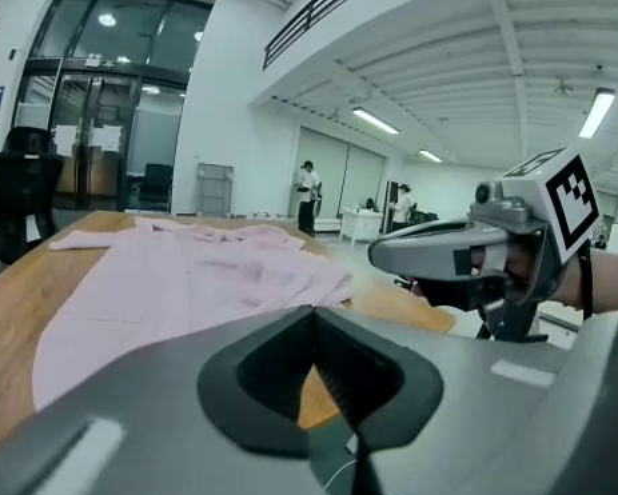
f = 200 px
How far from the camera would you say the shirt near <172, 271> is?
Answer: About 0.42 m
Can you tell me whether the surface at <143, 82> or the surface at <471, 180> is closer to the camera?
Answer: The surface at <143, 82>
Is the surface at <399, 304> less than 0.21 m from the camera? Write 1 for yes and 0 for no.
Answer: 0
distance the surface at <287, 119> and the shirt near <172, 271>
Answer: About 4.30 m
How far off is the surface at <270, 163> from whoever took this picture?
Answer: About 3.89 m
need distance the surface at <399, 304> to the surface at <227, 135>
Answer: About 3.93 m
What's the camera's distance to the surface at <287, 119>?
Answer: About 3.71 m
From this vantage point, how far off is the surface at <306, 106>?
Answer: About 3.55 m
